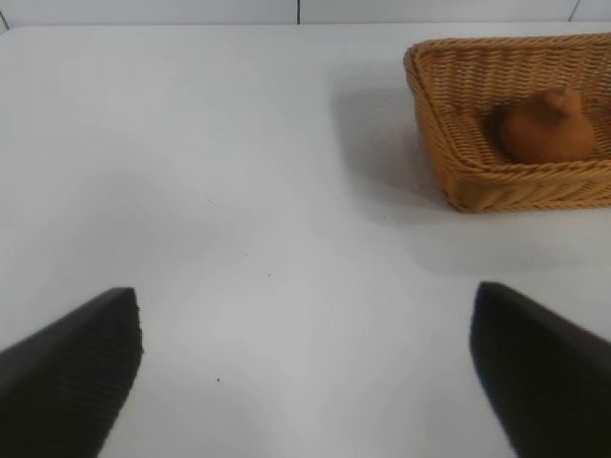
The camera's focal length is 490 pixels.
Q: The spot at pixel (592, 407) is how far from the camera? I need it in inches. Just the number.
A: 3.1
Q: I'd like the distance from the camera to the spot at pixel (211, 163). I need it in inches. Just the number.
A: 20.2
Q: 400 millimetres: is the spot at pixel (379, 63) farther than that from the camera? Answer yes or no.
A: Yes
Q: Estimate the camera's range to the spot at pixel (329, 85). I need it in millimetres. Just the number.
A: 605
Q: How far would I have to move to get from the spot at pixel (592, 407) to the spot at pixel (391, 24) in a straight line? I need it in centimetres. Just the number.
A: 69.4
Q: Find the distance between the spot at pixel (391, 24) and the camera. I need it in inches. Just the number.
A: 27.5
